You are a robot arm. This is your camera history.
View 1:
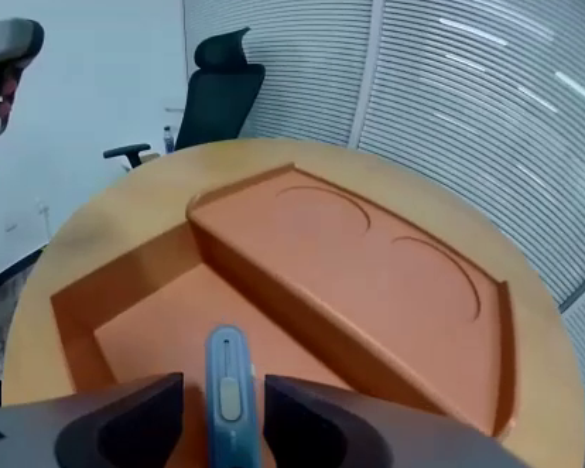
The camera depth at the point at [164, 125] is 1.409 metres.
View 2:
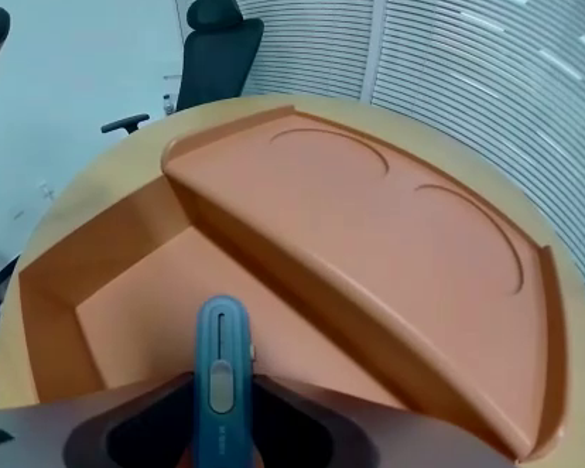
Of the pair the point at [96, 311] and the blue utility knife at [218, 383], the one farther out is the point at [96, 311].
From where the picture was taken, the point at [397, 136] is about 0.484 metres away.
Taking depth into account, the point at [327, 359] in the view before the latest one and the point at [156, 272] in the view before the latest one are 0.150 metres apart.
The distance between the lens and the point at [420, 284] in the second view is 0.089 metres.
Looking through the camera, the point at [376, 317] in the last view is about 0.080 metres away.
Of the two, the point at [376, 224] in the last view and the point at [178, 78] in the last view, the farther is the point at [178, 78] in the last view.
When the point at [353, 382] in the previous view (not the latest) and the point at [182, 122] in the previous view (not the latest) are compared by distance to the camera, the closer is the point at [353, 382] in the previous view (not the latest).
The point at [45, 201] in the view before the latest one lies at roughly 0.839 metres from the camera.
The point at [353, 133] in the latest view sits 0.186 metres from the camera.
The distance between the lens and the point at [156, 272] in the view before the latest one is 0.150 metres.
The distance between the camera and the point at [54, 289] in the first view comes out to 0.125 metres.
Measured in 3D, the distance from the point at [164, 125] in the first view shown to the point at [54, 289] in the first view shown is 1.732 metres.
